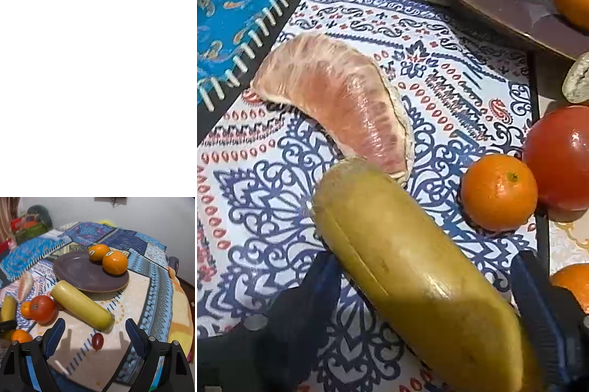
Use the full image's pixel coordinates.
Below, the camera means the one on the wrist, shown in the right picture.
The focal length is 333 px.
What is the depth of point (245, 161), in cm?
13.6
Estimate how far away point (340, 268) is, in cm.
11.2
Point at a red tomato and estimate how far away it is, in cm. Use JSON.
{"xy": [572, 159], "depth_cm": 13.1}
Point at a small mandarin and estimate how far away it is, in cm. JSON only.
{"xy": [499, 191], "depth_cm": 13.1}
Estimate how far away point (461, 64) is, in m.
0.190
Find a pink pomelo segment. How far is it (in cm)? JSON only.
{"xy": [346, 105], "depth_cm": 14.8}
